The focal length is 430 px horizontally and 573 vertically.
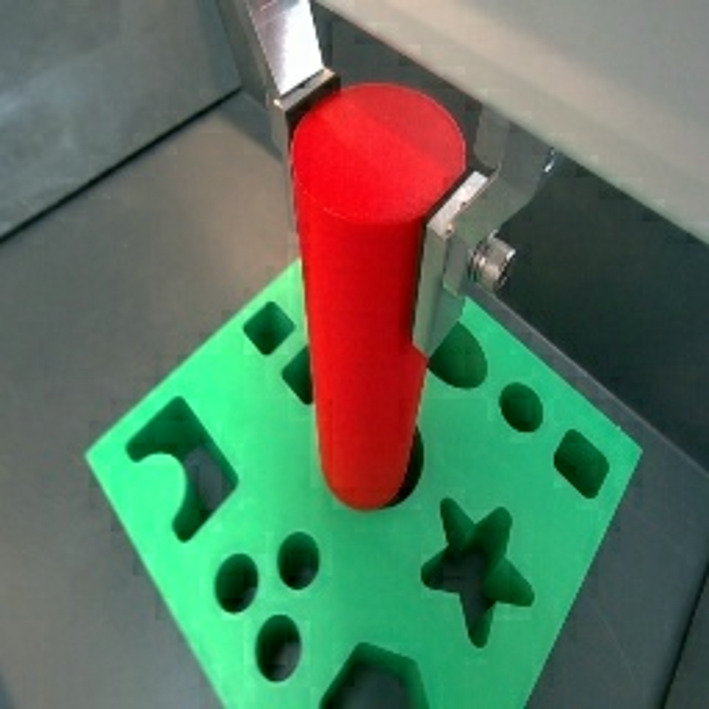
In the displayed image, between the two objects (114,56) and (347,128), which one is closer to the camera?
(347,128)

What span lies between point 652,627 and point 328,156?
0.927 ft

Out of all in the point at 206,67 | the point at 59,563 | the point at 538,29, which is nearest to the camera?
the point at 538,29

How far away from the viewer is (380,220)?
11.2 centimetres

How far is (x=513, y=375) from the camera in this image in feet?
0.899

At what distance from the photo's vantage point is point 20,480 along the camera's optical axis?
0.948ft

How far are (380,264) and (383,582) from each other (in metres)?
0.143

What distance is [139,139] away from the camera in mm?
447

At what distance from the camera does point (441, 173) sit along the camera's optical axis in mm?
119

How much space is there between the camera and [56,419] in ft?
1.016

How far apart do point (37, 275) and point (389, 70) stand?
32.9 cm

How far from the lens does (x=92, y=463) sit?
0.242 m

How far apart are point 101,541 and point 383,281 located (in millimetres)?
247

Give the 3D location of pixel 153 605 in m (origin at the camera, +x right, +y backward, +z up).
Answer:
(-0.115, -0.257, -0.113)

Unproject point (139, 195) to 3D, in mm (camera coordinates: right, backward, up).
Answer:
(-202, -421, 117)

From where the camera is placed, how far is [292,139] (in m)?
0.134

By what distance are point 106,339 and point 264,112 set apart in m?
0.263

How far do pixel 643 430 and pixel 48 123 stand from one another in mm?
548

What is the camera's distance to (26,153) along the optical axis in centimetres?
39.5

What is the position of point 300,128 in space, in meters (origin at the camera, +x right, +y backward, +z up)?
(-0.014, -0.128, 0.050)

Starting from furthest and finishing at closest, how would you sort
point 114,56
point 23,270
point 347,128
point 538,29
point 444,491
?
1. point 114,56
2. point 23,270
3. point 444,491
4. point 347,128
5. point 538,29

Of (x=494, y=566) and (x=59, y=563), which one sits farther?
(x=59, y=563)

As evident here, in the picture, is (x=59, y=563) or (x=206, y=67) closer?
(x=59, y=563)
